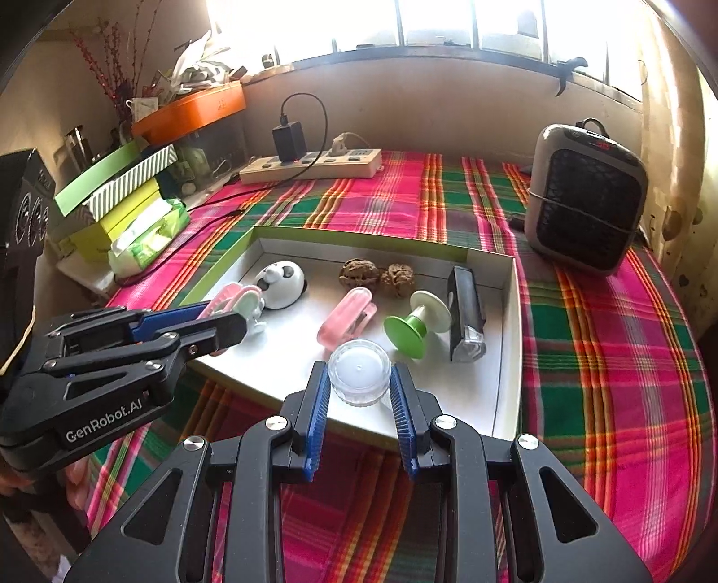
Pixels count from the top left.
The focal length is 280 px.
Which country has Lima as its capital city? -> Peru
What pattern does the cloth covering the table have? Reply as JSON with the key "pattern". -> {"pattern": "plaid"}
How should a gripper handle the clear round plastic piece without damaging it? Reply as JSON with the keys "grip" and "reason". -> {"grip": "hold it gently by its opposite edges", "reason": "thin plastic may crack or slip if squeezed hard"}
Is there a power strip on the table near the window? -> Yes, there is.
Camera-to-spot at pixel (252,170) range? -> 43.5 centimetres
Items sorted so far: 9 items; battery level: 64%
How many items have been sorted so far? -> So far, 9 items have been sorted.
